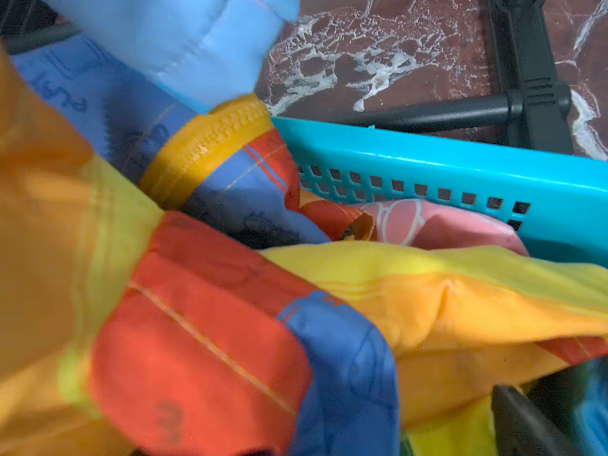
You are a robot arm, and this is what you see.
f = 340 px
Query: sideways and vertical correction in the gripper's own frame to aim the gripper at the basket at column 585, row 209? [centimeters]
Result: 8.7 centimeters to the right and 3.2 centimeters up
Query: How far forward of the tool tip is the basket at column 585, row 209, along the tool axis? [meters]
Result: 0.053 meters
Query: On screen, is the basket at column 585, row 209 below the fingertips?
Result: no
